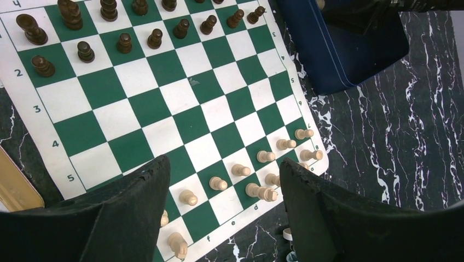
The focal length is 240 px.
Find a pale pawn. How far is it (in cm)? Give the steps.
Pixel: (302, 134)
Edges: (295, 134), (313, 134)
Apparent span = 313 − 295 = 18 px
Physical span ≈ 2.7 cm
Depth = focal length × physical span / apparent span = 240 × 2.7 / 18 = 36.0 cm
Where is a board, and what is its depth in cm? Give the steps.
Pixel: (197, 100)
Edges: (28, 130), (318, 130)
Apparent span = 318 − 28 = 290 px
Physical span ≈ 36.2 cm
Depth = focal length × physical span / apparent span = 240 × 36.2 / 290 = 30.0 cm
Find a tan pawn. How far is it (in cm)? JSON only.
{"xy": [187, 197], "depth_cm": 26.4}
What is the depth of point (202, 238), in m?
0.28
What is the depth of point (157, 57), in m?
0.28
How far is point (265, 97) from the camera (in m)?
0.34
